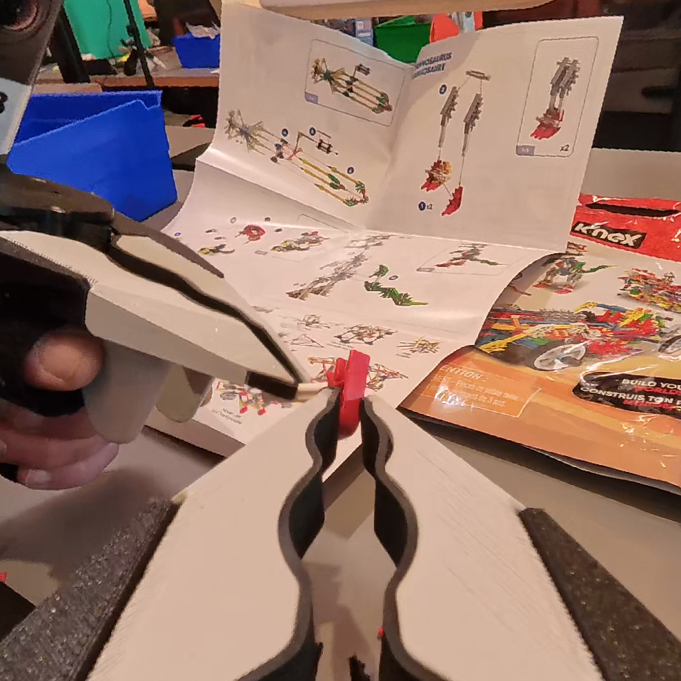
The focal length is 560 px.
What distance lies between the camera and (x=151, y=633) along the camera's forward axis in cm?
6.6

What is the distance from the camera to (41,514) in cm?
27.1

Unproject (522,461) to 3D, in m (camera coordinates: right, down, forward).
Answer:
(0.088, 0.062, 0.261)

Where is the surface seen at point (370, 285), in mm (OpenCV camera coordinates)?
(21, -32, 410)

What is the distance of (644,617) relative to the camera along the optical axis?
0.07 m

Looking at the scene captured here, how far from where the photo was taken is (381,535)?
0.355ft

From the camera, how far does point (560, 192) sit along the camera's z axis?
425 millimetres

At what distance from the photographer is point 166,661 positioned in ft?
0.20

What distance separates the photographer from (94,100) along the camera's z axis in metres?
0.67

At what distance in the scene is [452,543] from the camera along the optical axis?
8.2cm

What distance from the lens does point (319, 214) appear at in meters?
0.55
